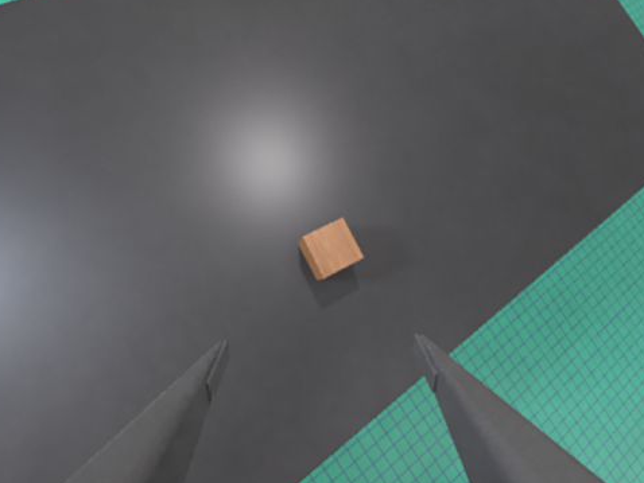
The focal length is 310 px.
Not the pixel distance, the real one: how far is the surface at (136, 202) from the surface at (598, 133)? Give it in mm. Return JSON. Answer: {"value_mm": 669}
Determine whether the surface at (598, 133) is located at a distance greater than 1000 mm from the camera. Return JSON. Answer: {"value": false}
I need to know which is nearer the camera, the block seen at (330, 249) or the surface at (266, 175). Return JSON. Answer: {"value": "block seen at (330, 249)"}
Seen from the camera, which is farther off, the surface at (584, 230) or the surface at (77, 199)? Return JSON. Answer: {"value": "surface at (584, 230)"}
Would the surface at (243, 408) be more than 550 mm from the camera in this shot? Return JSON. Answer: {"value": false}
